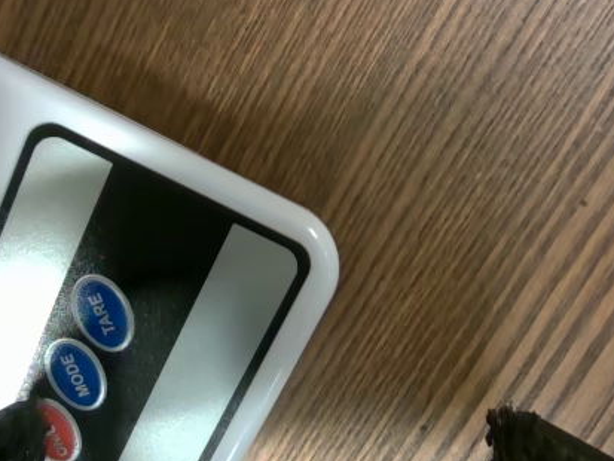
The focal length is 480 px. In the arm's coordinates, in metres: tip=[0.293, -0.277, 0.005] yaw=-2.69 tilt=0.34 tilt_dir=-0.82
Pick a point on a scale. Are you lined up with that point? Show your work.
Scale: at (57, 262)
Going straight down, the gripper lands at: (283, 397)
Offset right in the image ≈ -0.040 m
Offset up in the image ≈ 0.034 m
Image right, in the arm's axes = (cos(yaw), sin(yaw)) = (cos(-2.69), sin(-2.69)) = (-0.900, -0.436)
Image up, in the arm's axes = (-sin(yaw), cos(yaw)) = (0.436, -0.900)
Move = offset right · image right + offset up · image up = -0.040 · (-0.900, -0.436) + 0.034 · (0.436, -0.900) = (0.051, -0.013) m
New position = tip + move = (0.293, -0.277) + (0.051, -0.013) = (0.344, -0.290) m
Length of the move = √(0.051² + (-0.013)²) = 0.053 m
Lined up (within 0.02 m)? 0.053 ≥ 0.02, so no
